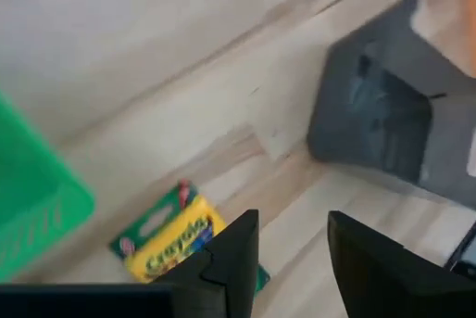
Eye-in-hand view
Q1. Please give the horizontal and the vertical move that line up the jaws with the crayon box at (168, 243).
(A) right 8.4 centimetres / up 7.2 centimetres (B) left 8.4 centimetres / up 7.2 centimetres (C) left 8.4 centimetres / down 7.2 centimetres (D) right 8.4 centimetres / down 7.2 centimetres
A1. C

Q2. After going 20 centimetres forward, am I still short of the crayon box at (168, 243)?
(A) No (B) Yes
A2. A

